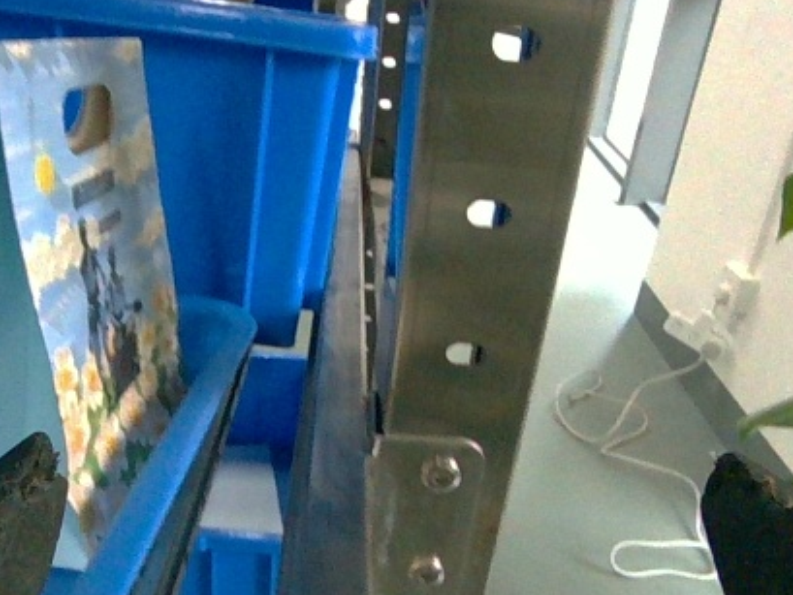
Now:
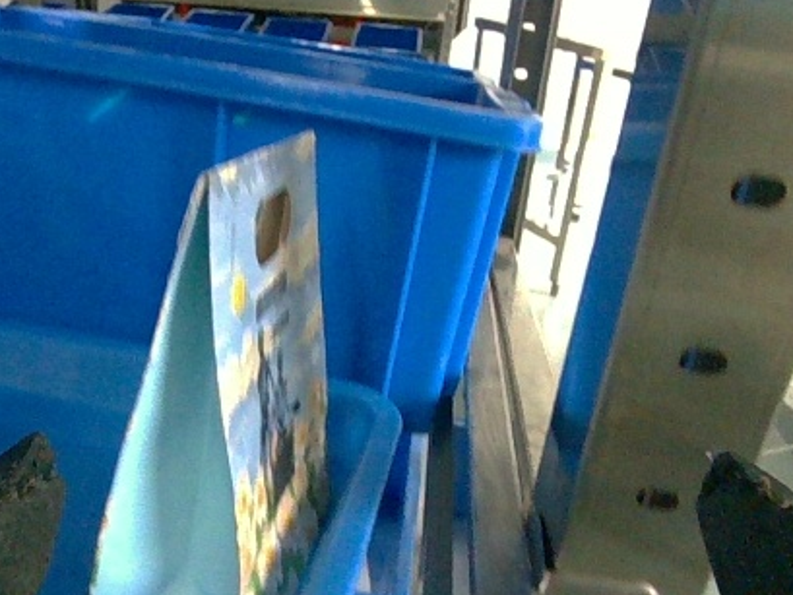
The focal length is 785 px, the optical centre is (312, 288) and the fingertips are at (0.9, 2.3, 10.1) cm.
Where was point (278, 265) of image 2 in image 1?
[101, 161]
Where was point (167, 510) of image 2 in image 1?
out of view
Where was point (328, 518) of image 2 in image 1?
[175, 410]
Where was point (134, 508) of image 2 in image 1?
out of view
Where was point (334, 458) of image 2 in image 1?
[189, 368]
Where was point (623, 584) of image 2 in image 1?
[445, 440]
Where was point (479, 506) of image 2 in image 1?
[324, 393]
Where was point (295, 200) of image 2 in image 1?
[119, 101]
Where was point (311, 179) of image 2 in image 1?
[139, 84]
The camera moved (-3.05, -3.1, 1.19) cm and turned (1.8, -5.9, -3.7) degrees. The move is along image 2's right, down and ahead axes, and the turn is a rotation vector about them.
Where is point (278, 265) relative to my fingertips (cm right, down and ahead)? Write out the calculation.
Same point in image 1: (101, 161)
Lens distortion: small
Corrected for the turn = (101, 161) rotated by (-1.8, 5.9, 3.7) degrees = (194, 178)
Shift in y = 178 - 265 = -87 px
Pixels from centre = 178 - 288 = -110 px
Depth = (focal length × move down - pixels from centre × move ahead) / shift = (785 × (-3.1) - (-110) × 1.19) / (-87) = (-2433.5 - (-130.9)) / (-87) = -2302.6 / (-87) = 26.5 cm
Right of the camera = (x - centre x) × depth / focal length = (278 - 312) × 26.5 / 785 = -1.1 cm
Down from the camera = (y - centre y) × depth / focal length = (265 - 288) × 26.5 / 785 = -0.8 cm
Offset = (right, down, depth) - fingertips = (-1.1, -0.8, 26.5) - (0.9, 2.3, 10.1) = (-2.0, -3.1, 16.4) cm
Between the fingers? no
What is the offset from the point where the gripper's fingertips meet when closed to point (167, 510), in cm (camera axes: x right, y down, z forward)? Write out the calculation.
Same point in image 1: out of view, so can't triangulate
Estimated depth ≈ 22.8 cm
Right of the camera = (x - centre x) × depth / focal length = (167 - 312) × 22.8 / 785 = -4.2 cm
Down from the camera = (y - centre y) × depth / focal length = (510 - 288) × 22.8 / 785 = 6.4 cm
Offset = (right, down, depth) - fingertips = (-4.2, 6.4, 22.8) - (0.9, 2.3, 10.1) = (-5.1, 4.1, 12.7) cm
Between the fingers? no
